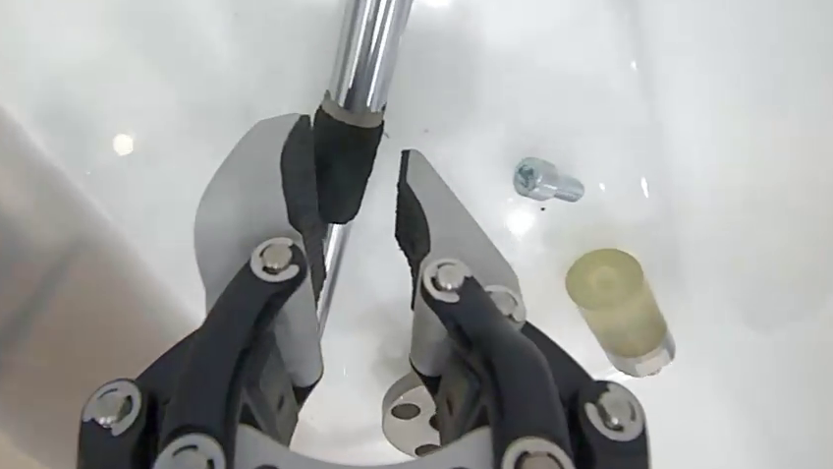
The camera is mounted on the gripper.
[request] Please say whether the pale yellow bushing at [608, 287] is too wide for gripper fingers that open to 1 cm.
A) No
B) Yes
[reply] B
[request] Does the pale yellow bushing at [608, 287] need to move down or up in the image so that it reaches the small bolt at [538, 179]?
A) up
B) down
[reply] A
[request] Does the pale yellow bushing at [608, 287] have to move left or right to be centred horizontally in the picture?
A) left
B) right
[reply] A
